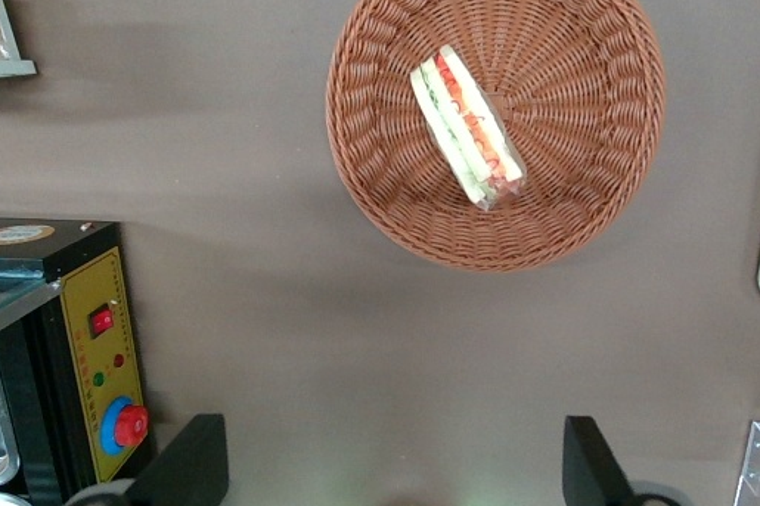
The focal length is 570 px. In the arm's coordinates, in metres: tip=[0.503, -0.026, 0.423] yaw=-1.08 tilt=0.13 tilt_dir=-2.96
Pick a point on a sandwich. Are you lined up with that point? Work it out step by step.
Sandwich: pixel (470, 124)
Where the gripper would land: (443, 175)
Offset right in the picture ≈ 0.025 m
Offset up in the picture ≈ 0.056 m
Picture right, in the arm's axes = (cos(yaw), sin(yaw)) = (cos(-1.08), sin(-1.08)) = (0.471, -0.882)
Picture up, in the arm's axes = (-sin(yaw), cos(yaw)) = (0.882, 0.471)
Move = offset right × picture right + offset up × picture up = 0.025 × (0.471, -0.882) + 0.056 × (0.882, 0.471) = (0.061, 0.004) m
New position = tip + move = (0.503, -0.026) + (0.061, 0.004) = (0.564, -0.022) m
Length of the move = √(0.061² + 0.004²) = 0.061 m
Lined up (within 0.02 m)? 0.061 ≥ 0.02, so no
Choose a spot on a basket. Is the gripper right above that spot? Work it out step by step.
Basket: pixel (585, 196)
Where the gripper would land: (443, 175)
Offset right in the picture ≈ 0.135 m
Offset up in the picture ≈ -0.019 m
Picture right, in the arm's axes = (cos(yaw), sin(yaw)) = (cos(-1.08), sin(-1.08)) = (0.471, -0.882)
Picture up, in the arm's axes = (-sin(yaw), cos(yaw)) = (0.882, 0.471)
Move = offset right × picture right + offset up × picture up = 0.135 × (0.471, -0.882) + (-0.019) × (0.882, 0.471) = (0.047, -0.128) m
New position = tip + move = (0.503, -0.026) + (0.047, -0.128) = (0.550, -0.154) m
Length of the move = √(0.047² + (-0.128)²) = 0.136 m
Lined up (within 0.02 m)? 0.136 ≥ 0.02, so no
